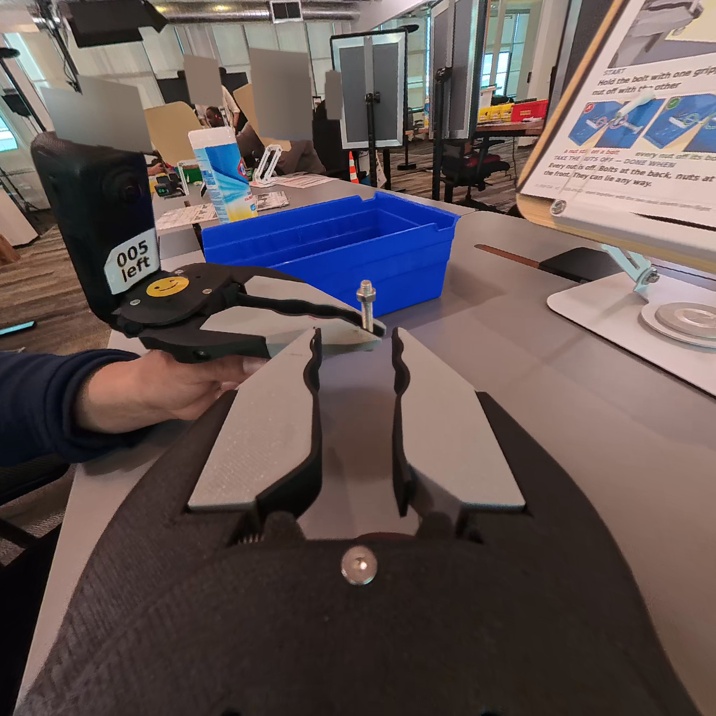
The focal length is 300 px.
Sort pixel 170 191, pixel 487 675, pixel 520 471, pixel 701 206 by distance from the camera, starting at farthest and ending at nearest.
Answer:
pixel 170 191 → pixel 701 206 → pixel 520 471 → pixel 487 675

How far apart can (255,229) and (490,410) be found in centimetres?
45.7

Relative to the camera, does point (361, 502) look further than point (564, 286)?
No

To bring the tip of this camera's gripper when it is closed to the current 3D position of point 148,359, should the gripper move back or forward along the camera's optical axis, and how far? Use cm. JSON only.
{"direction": "forward", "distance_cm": 7.0}

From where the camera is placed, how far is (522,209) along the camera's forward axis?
31.5 centimetres

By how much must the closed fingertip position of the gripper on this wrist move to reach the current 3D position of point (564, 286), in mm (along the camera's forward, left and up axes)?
(241, -270, 79)

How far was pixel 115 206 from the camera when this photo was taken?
157 millimetres

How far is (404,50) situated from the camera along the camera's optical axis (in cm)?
98.3

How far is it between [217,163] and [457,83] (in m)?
0.707

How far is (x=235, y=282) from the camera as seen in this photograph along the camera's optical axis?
206mm

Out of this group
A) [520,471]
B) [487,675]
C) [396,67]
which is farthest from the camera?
[396,67]

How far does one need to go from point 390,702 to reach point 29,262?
5.474m

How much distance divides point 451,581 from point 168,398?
23.1 cm

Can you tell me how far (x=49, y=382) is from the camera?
0.233m

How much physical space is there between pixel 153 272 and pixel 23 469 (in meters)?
0.326

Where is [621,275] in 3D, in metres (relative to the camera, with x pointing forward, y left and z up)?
(0.392, -0.344, 0.107)

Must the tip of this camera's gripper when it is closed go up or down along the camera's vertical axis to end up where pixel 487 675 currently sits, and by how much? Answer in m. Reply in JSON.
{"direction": "down", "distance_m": 0.055}

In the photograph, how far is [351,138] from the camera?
1172 millimetres

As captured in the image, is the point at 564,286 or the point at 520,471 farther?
the point at 564,286

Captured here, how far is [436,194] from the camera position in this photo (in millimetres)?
1017

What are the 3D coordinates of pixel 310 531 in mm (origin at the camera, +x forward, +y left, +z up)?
(194, 30, -112)

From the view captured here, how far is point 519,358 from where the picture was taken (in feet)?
0.977

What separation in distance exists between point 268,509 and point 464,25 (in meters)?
1.138

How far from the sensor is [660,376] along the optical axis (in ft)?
0.856

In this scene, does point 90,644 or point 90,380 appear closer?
point 90,644

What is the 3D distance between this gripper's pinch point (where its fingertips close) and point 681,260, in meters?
0.241

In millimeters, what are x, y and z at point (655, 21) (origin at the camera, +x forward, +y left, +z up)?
(234, -231, 262)
